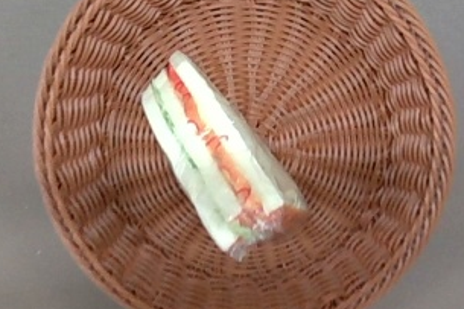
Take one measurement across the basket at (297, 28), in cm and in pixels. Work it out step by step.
Physical size ~ 28.8 cm
Opposite edges: (41, 184), (446, 83)
Apparent size = sqrt((446 - 41)**2 + (184 - 83)**2) = 417 px
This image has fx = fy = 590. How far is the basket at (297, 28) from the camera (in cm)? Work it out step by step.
Distance from the camera = focal length * physical size / apparent size = 590 * 28.8 / 417 = 40.7 cm
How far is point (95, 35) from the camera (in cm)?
39.8
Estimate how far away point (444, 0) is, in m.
0.432
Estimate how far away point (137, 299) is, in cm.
44.3
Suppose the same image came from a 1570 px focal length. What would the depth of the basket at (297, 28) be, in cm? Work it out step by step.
Distance from the camera = focal length * physical size / apparent size = 1570 * 28.8 / 417 = 108.4 cm
